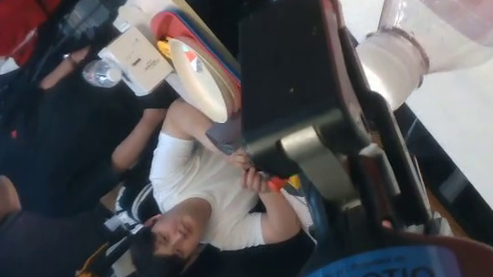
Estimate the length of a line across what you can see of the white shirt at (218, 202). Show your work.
Real size ≈ 46.9 cm
Edge pixels: (154, 154), (261, 235)
Apparent size = sqrt((261 - 154)^2 + (235 - 154)^2) = 134 px
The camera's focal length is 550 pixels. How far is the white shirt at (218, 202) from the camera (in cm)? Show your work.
Depth = focal length * real size / apparent size = 550 * 46.9 / 134 = 192.5 cm
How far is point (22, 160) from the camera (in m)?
2.064
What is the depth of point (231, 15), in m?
2.386
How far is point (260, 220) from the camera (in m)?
1.959
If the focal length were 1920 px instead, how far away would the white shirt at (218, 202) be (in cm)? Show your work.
Depth = focal length * real size / apparent size = 1920 * 46.9 / 134 = 672.0 cm
